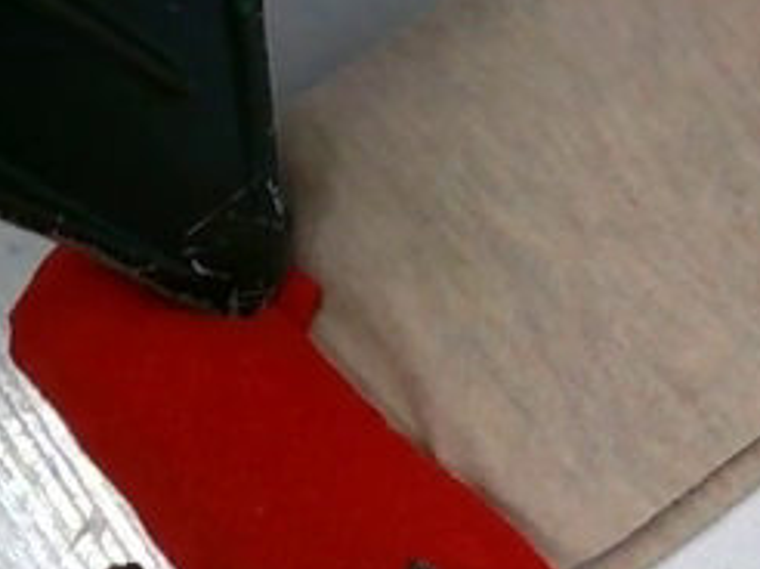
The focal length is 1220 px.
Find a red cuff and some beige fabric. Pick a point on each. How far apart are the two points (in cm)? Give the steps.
Red cuff: at (270, 480), depth: about 16.1 cm
Beige fabric: at (702, 149), depth: about 17.3 cm
Gap in the image plane: about 7.7 cm
Depth gap = 17.3 - 16.1 = 1.2 cm
Distance = sqrt(gap in the image plane^2 + depth gap^2) = sqrt(7.7^2 + 1.2^2) = 7.8 cm
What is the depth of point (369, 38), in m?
0.183
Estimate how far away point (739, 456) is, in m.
0.171
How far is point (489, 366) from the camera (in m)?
0.174
